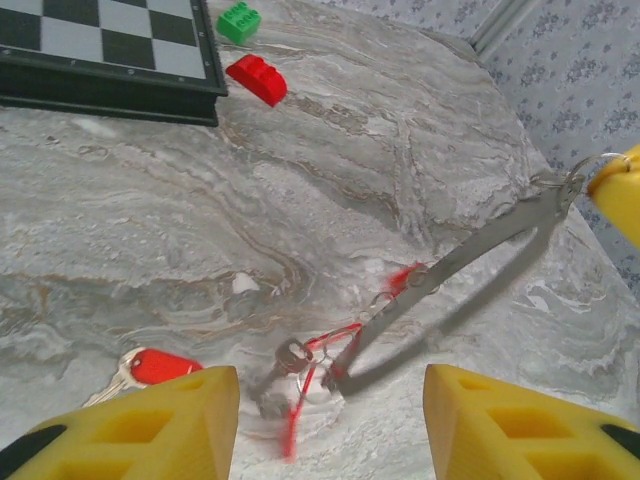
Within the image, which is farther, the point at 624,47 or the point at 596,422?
the point at 624,47

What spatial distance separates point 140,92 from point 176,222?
0.377 ft

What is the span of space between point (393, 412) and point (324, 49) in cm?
45.5

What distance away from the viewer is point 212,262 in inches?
12.33

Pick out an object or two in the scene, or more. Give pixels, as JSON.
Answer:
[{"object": "keyring", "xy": [470, 255]}]

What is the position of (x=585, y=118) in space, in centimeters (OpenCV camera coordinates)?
(46.2, -21.7, 68.8)

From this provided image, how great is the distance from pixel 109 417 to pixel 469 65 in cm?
80.1

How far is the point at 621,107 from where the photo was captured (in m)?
0.64

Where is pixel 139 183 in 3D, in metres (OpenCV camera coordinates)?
(-0.151, -0.046, 0.317)

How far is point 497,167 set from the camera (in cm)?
58.3

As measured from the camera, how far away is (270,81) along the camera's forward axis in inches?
16.52

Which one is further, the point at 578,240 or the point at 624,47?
the point at 624,47

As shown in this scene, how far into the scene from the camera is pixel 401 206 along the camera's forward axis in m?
0.45

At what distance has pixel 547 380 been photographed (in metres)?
0.42

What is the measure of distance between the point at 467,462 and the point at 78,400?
24.6cm

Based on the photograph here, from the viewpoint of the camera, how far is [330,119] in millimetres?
464

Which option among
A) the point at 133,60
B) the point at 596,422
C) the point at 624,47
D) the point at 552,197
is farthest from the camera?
the point at 624,47

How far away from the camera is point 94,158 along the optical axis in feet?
1.02
